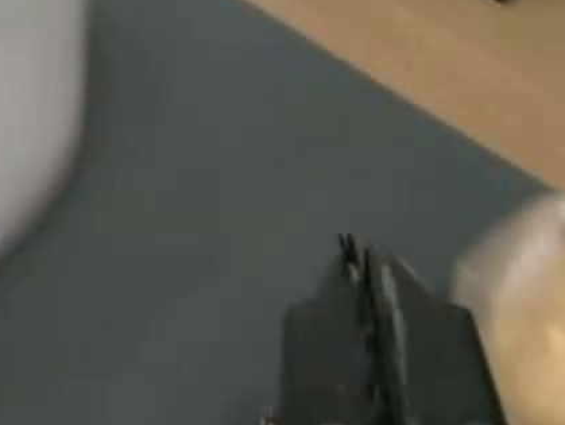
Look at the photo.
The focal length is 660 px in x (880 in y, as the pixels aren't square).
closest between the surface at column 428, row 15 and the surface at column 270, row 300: the surface at column 270, row 300
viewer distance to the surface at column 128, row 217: 9.7 in
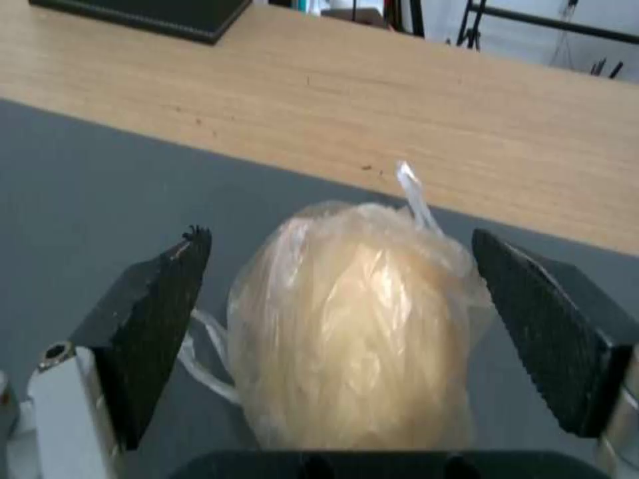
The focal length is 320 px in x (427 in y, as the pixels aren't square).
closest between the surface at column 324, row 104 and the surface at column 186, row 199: the surface at column 186, row 199
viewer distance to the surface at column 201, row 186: 7.4 in
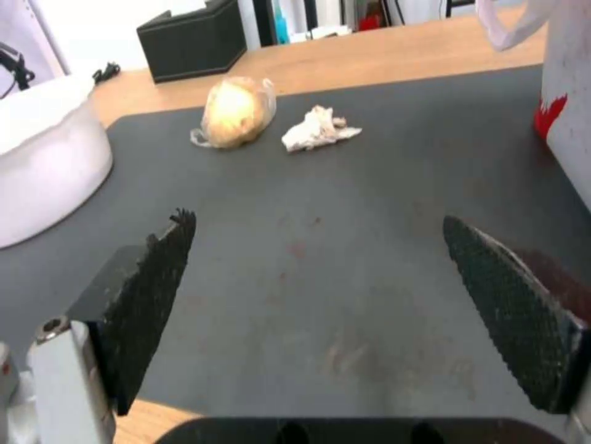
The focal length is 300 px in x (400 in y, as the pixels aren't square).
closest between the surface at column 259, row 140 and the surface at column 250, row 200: the surface at column 250, row 200
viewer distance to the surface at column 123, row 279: 3.3 in
